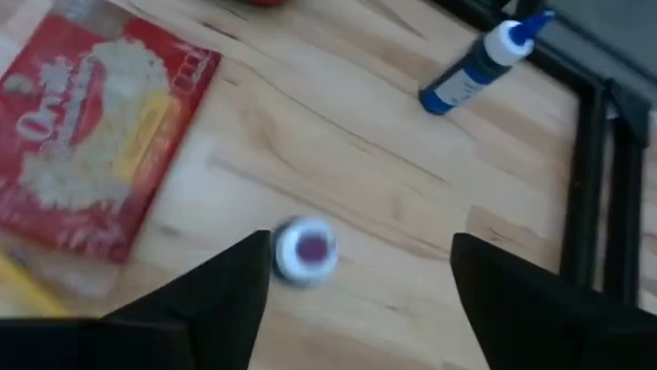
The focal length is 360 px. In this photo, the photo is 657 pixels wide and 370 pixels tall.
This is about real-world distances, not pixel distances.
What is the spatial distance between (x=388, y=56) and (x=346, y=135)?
0.093m

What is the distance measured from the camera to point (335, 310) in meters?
0.262

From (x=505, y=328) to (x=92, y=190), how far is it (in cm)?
23.0

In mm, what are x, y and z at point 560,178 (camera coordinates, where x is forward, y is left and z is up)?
(369, -239, 7)

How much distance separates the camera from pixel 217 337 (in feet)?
0.222

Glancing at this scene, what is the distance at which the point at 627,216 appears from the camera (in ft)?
1.187

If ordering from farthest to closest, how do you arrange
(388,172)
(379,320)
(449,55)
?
(449,55) > (388,172) > (379,320)

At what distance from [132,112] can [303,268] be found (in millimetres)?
160

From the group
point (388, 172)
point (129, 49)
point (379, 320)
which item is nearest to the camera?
point (129, 49)

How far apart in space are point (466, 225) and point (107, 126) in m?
0.285

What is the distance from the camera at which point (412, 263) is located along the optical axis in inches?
11.47

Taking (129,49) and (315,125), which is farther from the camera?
(315,125)

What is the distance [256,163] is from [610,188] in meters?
0.367

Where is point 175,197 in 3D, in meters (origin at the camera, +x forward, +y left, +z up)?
(0.244, 0.103, -0.008)

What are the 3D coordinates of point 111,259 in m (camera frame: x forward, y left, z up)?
(0.212, 0.128, -0.044)

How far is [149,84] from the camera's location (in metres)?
0.240

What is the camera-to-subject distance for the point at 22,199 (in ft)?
0.664

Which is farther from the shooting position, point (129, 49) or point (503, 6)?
point (503, 6)

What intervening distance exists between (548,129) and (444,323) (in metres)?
0.238

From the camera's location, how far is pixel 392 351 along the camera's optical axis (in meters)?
0.269

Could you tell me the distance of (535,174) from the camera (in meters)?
0.359

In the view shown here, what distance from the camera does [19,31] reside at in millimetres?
235

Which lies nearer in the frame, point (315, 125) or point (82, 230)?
point (82, 230)
